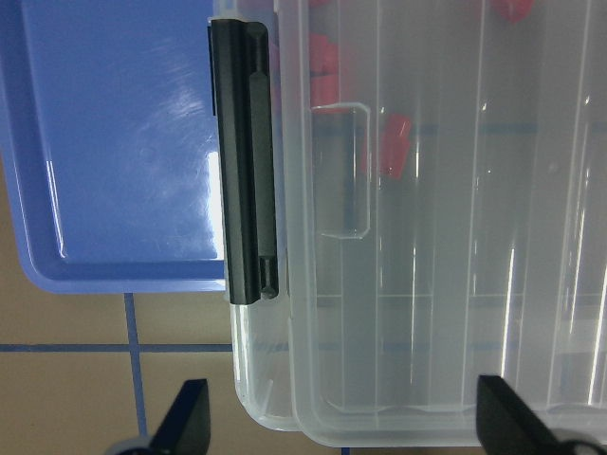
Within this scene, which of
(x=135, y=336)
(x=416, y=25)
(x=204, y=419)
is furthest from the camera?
(x=135, y=336)

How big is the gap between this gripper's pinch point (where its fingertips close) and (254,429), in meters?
0.402

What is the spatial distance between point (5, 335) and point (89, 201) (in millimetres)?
192

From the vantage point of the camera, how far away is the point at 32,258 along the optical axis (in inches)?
17.45

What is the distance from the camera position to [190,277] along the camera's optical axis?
453 millimetres

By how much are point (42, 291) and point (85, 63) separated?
0.807 ft

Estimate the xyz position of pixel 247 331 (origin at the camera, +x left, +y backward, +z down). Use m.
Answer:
(0.041, -0.303, 0.070)

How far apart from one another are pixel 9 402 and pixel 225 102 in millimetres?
480

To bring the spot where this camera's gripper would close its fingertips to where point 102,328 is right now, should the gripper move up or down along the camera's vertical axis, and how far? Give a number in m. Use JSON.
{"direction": "down", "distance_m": 0.053}

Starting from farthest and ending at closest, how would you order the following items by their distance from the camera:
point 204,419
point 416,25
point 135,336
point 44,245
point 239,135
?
1. point 135,336
2. point 44,245
3. point 416,25
4. point 239,135
5. point 204,419

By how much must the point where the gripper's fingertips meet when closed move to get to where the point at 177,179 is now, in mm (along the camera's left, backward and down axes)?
(143, -287, -108)

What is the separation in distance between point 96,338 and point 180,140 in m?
0.244

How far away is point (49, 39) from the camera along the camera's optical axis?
1.376ft

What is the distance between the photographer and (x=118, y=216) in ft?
1.501

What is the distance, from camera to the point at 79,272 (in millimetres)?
460

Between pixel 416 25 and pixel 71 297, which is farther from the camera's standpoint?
pixel 71 297

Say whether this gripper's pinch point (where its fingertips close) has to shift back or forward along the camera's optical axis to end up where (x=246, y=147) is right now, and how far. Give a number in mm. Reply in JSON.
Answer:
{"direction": "forward", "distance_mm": 111}

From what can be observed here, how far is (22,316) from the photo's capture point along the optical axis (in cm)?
48.7

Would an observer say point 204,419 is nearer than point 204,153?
Yes

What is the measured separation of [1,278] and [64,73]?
23.2cm

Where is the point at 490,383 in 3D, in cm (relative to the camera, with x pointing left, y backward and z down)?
(-5.7, -13.6, 4.8)

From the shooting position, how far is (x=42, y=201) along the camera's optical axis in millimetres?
448

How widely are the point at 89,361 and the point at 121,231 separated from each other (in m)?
0.161

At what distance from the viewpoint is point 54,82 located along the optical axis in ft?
1.405

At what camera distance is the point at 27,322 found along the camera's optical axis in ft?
1.604

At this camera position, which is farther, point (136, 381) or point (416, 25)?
point (136, 381)

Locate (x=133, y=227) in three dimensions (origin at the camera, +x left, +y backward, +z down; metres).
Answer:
(0.181, -0.460, -0.001)
